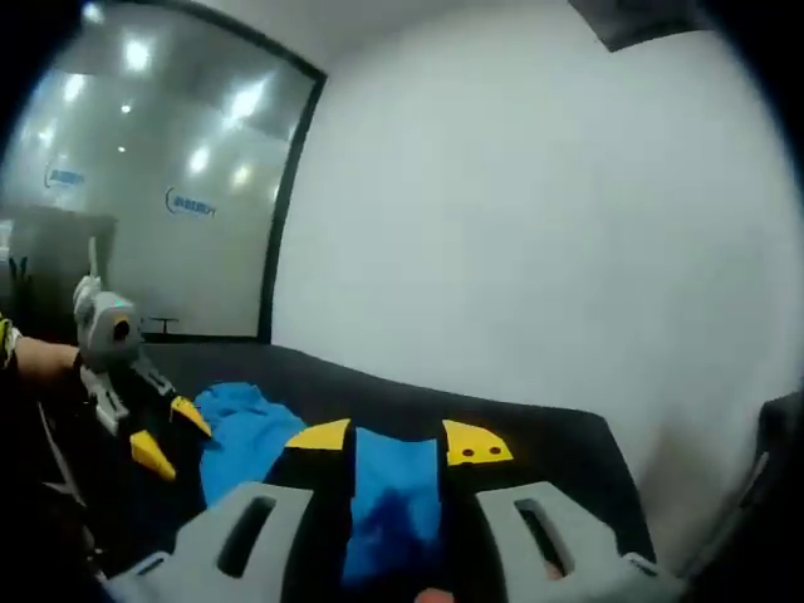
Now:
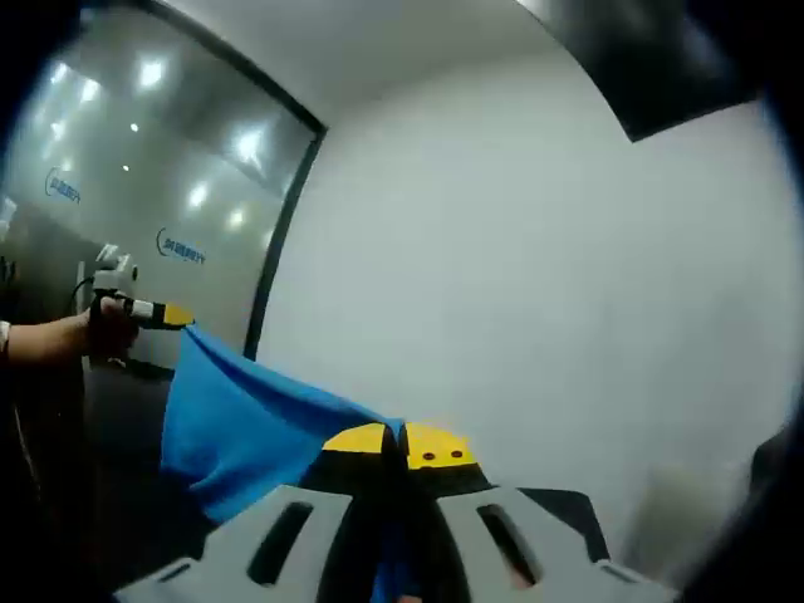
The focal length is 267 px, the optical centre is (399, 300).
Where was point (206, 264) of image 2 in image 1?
[217, 215]
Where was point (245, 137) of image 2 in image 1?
[245, 92]
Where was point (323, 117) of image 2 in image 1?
[322, 66]
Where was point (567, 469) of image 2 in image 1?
[579, 393]
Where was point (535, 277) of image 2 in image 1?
[542, 200]
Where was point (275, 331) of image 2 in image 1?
[290, 270]
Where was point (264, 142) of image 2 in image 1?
[265, 94]
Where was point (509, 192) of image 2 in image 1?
[513, 123]
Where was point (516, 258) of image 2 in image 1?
[523, 183]
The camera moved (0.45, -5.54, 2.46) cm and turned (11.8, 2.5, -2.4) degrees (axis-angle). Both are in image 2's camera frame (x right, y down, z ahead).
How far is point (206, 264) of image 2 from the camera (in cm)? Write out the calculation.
Same point in image 1: (217, 215)
Lens distortion: too large to triangulate
Estimated depth ≈ 88.8 cm
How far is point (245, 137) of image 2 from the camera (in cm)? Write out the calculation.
Same point in image 1: (245, 92)
Lens distortion: too large to triangulate
Estimated depth ≈ 96.7 cm
